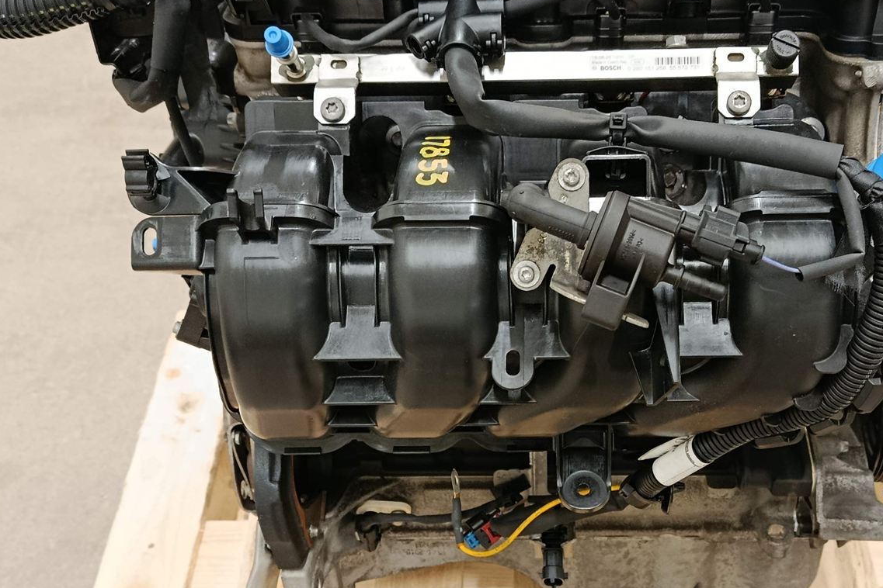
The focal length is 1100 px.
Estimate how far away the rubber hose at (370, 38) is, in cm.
55.3
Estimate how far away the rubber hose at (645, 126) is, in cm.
55.0
